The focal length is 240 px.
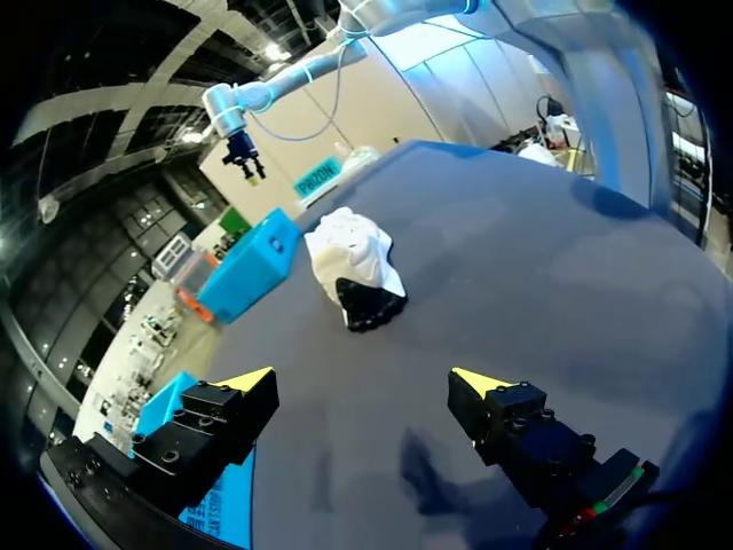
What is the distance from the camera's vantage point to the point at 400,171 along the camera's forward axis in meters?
0.74

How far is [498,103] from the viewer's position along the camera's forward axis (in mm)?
1725

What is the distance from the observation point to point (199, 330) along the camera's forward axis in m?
4.36

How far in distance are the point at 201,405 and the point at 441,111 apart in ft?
8.28

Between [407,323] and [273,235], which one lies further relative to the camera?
[273,235]

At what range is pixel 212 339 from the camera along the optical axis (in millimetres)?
3438

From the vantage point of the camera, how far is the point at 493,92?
165.0 centimetres

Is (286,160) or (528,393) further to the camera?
(286,160)

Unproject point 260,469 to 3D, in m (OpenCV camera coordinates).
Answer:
(-0.142, 0.258, 0.234)

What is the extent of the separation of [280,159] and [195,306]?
222.9 cm

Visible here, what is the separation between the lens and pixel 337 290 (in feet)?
0.93

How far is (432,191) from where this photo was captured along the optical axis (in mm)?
494

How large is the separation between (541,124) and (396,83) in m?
1.42

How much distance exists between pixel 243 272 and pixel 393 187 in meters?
0.49

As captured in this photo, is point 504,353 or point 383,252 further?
point 383,252

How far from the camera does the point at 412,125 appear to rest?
191.5 centimetres

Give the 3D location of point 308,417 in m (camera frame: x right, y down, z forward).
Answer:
(-0.070, 0.173, 0.265)
